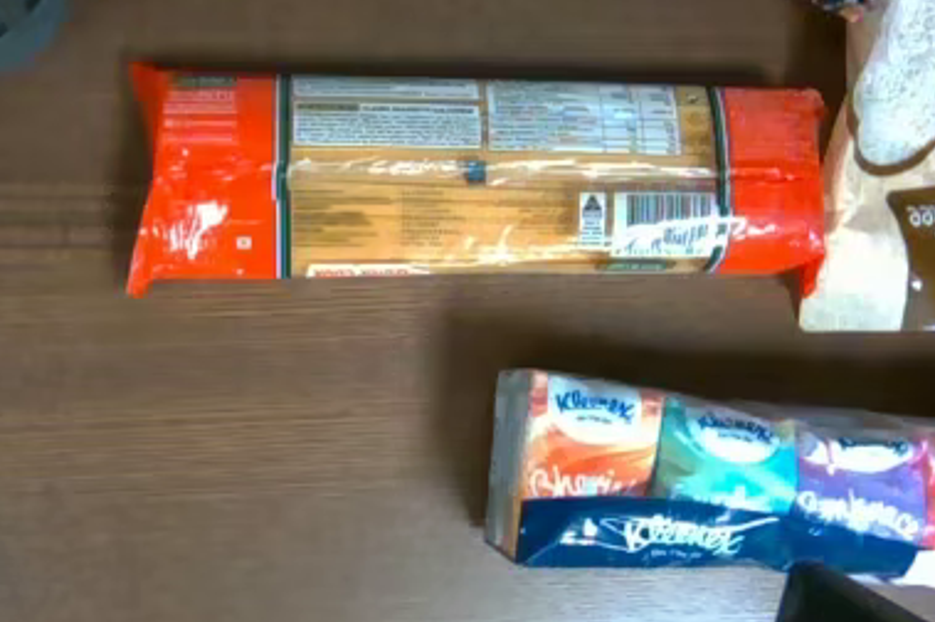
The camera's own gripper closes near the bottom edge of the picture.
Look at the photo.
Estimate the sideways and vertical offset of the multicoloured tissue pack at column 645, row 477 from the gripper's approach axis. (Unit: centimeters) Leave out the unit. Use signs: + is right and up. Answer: 9.5, -10.6
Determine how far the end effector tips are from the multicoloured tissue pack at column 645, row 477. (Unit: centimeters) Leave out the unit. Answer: 22.1
